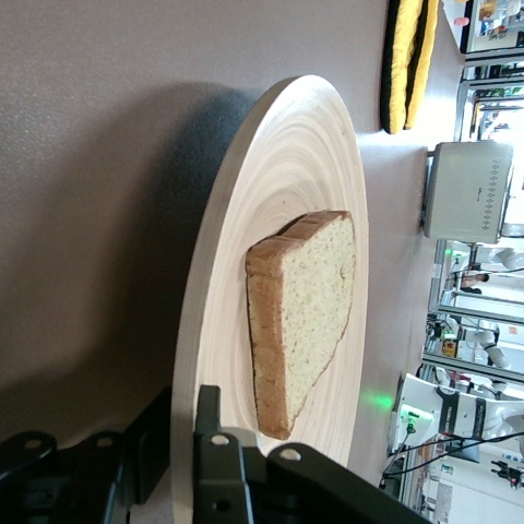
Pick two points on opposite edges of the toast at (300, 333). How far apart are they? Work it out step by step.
Real size ≈ 12.0 cm
Edge pixels: (300, 216), (300, 413)
Size in the image = 413 − 216 = 197 px
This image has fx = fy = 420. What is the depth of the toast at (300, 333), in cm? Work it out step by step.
Depth = focal length × real size ÷ size in the image = 420 × 12.0 ÷ 197 = 25.6 cm
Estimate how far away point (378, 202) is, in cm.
60.1
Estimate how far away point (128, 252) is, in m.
0.174
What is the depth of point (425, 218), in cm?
111.1
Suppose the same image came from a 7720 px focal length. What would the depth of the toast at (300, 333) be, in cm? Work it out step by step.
Depth = focal length × real size ÷ size in the image = 7720 × 12.0 ÷ 197 = 470.3 cm
